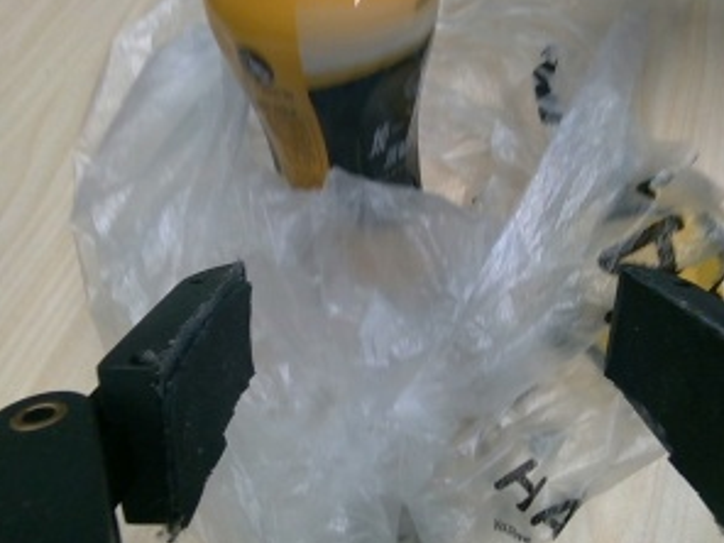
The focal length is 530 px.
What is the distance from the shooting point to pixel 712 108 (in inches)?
10.16

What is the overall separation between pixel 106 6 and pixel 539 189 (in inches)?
11.87

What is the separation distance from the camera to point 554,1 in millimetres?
252

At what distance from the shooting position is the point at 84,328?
22.6cm

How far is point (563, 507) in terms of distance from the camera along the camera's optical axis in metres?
0.163

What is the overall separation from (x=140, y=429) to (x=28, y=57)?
324 mm

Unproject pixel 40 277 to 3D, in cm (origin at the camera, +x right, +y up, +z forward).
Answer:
(-14.1, -0.3, 23.9)

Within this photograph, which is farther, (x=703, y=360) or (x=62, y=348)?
(x=62, y=348)

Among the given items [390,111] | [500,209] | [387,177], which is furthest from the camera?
[500,209]

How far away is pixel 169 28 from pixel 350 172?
4.83 inches

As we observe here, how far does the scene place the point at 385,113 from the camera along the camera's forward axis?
14.9 centimetres

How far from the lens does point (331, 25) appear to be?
0.391 feet

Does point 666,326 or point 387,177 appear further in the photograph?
point 387,177

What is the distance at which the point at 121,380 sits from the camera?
6.9cm

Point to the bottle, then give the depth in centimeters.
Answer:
(338, 74), 12.9 centimeters

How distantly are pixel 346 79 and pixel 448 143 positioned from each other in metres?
0.109

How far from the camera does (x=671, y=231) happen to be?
15.6 centimetres

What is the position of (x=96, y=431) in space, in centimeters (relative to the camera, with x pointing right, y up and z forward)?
(-3.1, -1.9, 6.4)
